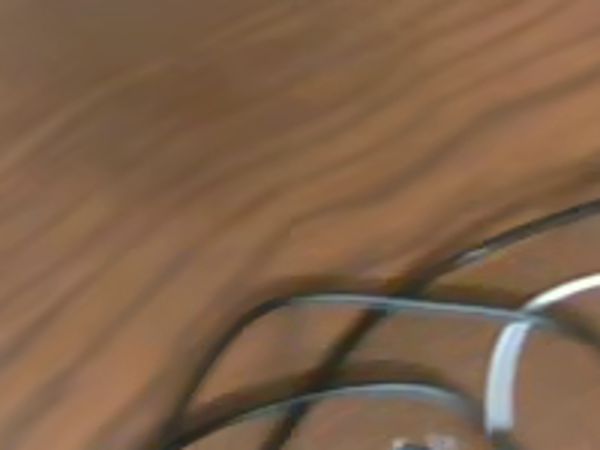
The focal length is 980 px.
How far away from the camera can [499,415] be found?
350mm

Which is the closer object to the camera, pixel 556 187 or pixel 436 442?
pixel 436 442

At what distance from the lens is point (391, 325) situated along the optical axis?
354mm

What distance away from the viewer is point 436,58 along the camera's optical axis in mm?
392

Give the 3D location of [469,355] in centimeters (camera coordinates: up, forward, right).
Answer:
(-4.5, 35.5, 5.6)

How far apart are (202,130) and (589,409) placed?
0.539 ft

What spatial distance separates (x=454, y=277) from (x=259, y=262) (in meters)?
0.069

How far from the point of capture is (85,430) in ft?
1.067

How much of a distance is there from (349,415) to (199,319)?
0.060m

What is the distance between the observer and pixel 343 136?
1.233 ft

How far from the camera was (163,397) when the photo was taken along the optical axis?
333 millimetres

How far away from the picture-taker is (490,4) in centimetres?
40.4

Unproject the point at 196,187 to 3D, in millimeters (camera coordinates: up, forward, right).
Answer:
(14, 361, -39)

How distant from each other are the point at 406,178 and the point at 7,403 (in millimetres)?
166

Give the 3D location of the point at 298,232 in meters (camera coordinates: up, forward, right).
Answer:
(-0.003, 0.361, -0.002)

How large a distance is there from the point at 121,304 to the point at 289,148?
0.284ft

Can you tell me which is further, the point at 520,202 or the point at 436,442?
the point at 520,202

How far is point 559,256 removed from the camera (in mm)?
372

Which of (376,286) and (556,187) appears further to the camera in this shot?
(556,187)

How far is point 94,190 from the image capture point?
35.4cm

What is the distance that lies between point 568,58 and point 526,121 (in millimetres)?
33
